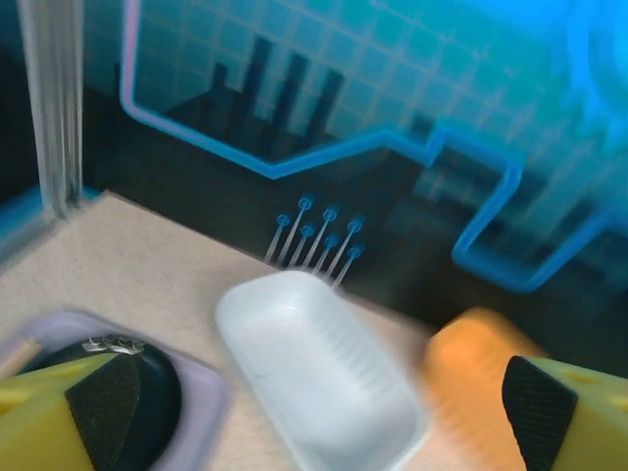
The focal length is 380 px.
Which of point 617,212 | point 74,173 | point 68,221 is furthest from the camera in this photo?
point 74,173

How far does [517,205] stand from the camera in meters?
0.466

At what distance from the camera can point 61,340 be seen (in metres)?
0.372

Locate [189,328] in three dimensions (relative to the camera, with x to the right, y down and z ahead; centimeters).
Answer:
(-14.8, 11.1, 45.5)

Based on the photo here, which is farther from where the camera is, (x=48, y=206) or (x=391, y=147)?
(x=48, y=206)

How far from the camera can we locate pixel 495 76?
0.394m

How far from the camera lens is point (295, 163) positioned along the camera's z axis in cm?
50.4

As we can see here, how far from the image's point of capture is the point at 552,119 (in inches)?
15.90

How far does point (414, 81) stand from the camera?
0.416 m

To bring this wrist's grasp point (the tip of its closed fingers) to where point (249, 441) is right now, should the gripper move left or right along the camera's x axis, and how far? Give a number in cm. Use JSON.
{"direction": "left", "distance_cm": 6.6}

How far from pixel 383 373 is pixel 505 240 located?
0.234 m

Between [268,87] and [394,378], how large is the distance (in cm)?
38.8

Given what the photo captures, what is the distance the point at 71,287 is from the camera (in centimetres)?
43.3

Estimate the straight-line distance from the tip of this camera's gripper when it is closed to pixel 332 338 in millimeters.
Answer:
441

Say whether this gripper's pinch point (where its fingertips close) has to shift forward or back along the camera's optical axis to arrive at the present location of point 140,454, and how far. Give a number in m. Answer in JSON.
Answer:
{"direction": "forward", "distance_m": 0.231}

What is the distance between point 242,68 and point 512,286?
459mm

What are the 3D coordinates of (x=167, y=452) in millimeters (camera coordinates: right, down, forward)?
(-133, 198, 344)

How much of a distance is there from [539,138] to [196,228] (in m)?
0.481

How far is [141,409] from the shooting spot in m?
0.352

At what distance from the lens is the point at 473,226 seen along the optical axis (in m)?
0.496

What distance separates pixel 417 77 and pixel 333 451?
1.348 ft

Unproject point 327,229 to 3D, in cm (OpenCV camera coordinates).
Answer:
(1.9, -0.8, 55.0)

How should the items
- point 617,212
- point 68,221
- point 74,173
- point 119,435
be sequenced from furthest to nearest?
point 74,173 > point 68,221 > point 617,212 > point 119,435

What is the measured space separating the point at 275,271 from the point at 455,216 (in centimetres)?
26.9

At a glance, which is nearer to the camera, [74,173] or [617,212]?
[617,212]

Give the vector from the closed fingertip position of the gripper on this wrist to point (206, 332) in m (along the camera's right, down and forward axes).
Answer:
(-0.131, 0.083, 0.367)

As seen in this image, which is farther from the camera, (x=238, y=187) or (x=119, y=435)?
(x=238, y=187)
